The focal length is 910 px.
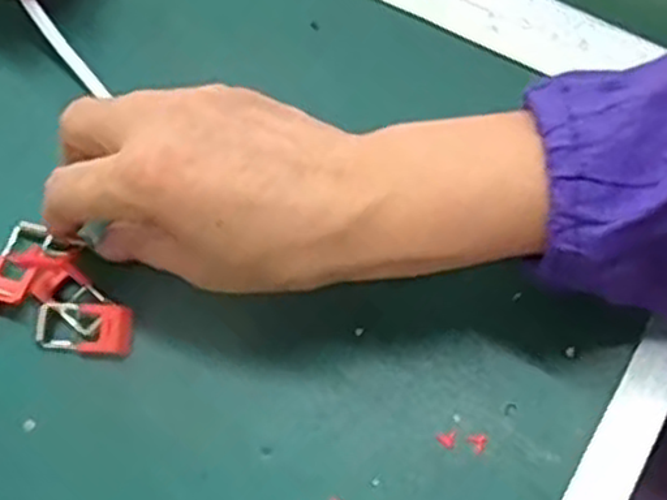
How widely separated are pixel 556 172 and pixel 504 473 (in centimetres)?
11.3

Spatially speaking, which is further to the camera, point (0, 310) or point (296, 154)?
point (0, 310)

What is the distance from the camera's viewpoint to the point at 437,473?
0.328 meters

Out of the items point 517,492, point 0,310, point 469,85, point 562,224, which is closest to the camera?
point 562,224

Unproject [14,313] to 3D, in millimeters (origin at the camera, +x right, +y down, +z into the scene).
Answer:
(-124, 25, 356)

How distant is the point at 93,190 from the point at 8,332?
8.6 centimetres

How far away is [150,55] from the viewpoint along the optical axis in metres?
0.405

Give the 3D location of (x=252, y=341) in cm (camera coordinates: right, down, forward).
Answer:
(-3.1, 3.5, 35.0)

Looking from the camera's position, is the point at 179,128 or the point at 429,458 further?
the point at 429,458

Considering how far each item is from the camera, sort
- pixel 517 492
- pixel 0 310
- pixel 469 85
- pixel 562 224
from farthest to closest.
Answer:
pixel 469 85 → pixel 0 310 → pixel 517 492 → pixel 562 224

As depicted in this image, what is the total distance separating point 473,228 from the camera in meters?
0.294

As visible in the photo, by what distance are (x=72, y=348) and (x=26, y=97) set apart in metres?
0.121

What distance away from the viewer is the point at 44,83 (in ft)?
1.313

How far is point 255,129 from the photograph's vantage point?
30.3 centimetres

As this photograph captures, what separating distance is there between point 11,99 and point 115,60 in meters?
0.048

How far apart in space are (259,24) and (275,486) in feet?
0.674

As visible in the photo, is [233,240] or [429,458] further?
[429,458]

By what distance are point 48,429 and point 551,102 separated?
8.52 inches

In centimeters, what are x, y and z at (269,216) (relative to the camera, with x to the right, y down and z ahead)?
(-2.1, -1.1, 29.5)

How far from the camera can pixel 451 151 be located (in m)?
0.299

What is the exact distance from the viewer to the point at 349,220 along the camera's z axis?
0.293 m

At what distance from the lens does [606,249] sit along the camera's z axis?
11.26 inches

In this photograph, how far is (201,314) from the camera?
35.3 centimetres
